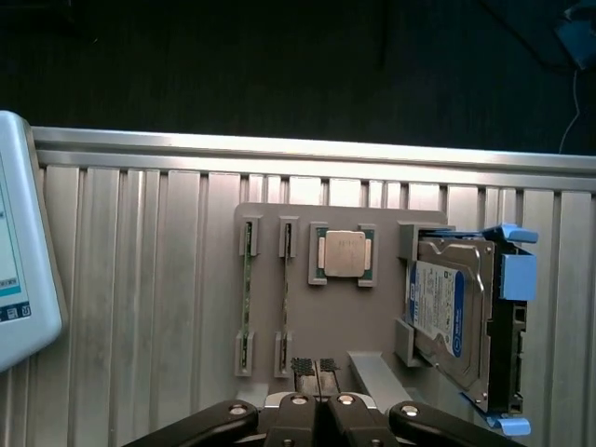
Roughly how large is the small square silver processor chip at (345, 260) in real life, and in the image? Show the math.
Physical size ≈ 4.3 cm
Opposite edges: (345, 231), (345, 277)
Apparent size = 277 − 231 = 46 px
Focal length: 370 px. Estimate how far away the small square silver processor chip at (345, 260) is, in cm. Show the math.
Distance from the camera = focal length × physical size / apparent size = 370 × 4.3 / 46 = 34.6 cm
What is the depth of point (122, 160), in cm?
35.2
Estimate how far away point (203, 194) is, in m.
0.360
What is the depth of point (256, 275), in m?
0.354
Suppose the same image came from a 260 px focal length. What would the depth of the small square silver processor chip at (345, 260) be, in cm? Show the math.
Distance from the camera = focal length × physical size / apparent size = 260 × 4.3 / 46 = 24.3 cm
